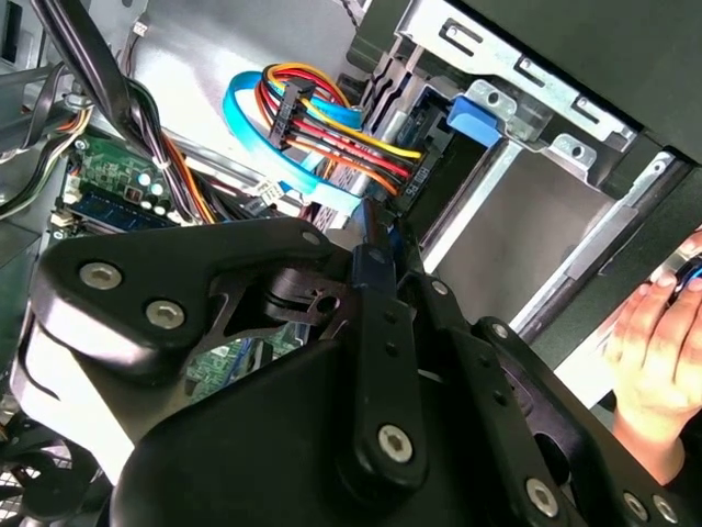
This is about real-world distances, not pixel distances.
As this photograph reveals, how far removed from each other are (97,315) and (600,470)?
94mm

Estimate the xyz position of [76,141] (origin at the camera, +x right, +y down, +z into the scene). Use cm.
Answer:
(-17.4, -7.6, 27.4)

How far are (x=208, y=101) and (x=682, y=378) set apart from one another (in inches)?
16.10

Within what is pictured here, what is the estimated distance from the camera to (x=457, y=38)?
11.8 cm

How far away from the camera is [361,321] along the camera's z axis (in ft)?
0.284

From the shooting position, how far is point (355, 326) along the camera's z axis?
88 mm

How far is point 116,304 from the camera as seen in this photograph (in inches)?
2.59

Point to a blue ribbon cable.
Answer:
[259, 147]

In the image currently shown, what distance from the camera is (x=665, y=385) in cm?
34.9

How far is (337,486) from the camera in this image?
0.062m

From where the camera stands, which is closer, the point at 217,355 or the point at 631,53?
the point at 631,53

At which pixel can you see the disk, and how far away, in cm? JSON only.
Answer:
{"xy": [474, 122], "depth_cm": 13.6}

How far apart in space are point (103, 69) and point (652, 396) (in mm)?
447

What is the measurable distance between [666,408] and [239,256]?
0.423 meters

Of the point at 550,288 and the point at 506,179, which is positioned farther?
the point at 506,179

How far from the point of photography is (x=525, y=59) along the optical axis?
0.397 feet

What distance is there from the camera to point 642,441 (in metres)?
0.434

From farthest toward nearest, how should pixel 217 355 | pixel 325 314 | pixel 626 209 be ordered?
1. pixel 217 355
2. pixel 626 209
3. pixel 325 314

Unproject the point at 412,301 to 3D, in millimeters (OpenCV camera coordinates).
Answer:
(17, 11, 119)
